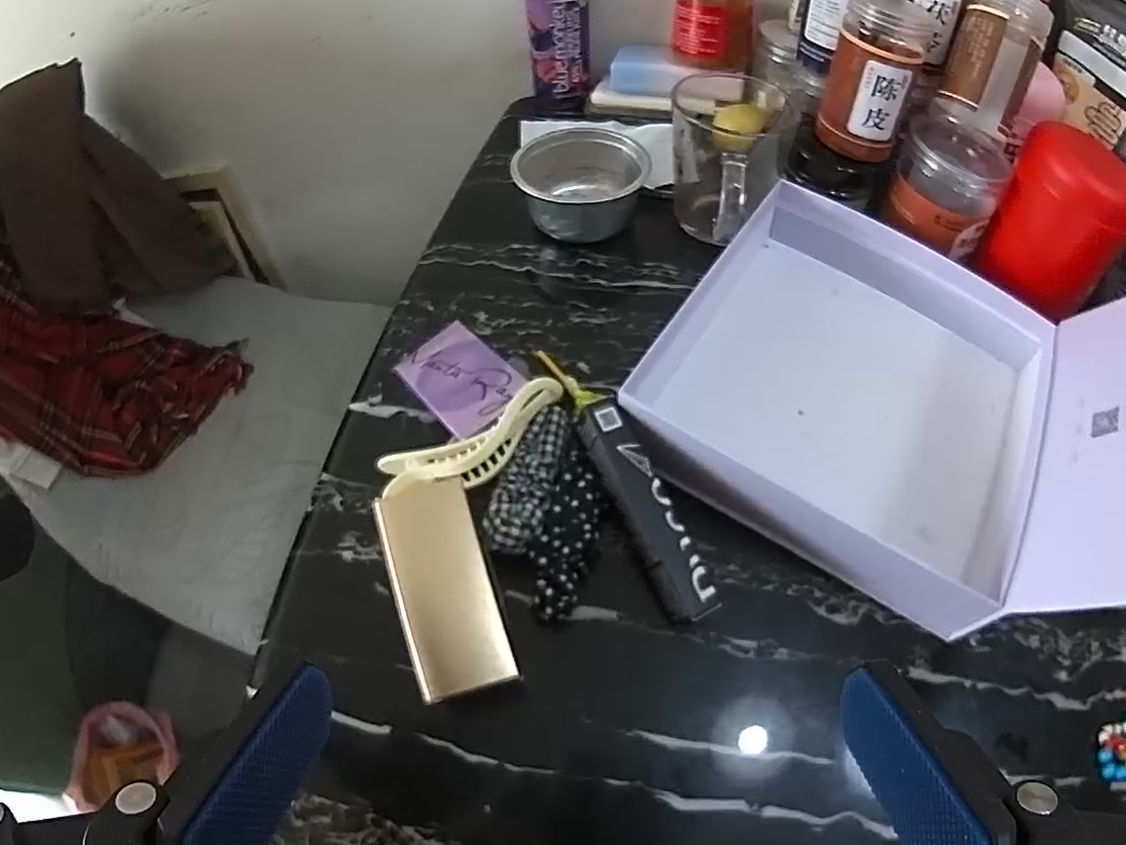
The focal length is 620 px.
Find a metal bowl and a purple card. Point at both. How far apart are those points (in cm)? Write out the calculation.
Metal bowl: at (580, 179), depth ≈ 45.2 cm
Purple card: at (462, 380), depth ≈ 34.8 cm
Offset across the image ≈ 19.2 cm
Depth offset = 45.2 - 34.8 = 10.4 cm
Straight-line distance = sqrt(offset across the image^2 + depth offset^2) = sqrt(19.2^2 + 10.4^2) = 21.8 cm
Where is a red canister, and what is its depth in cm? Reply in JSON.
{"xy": [1067, 211], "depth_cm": 29.1}
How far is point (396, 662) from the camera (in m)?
0.30
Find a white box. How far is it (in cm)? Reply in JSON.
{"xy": [966, 458], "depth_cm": 34.2}
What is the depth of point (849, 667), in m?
0.30
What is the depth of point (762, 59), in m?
0.43
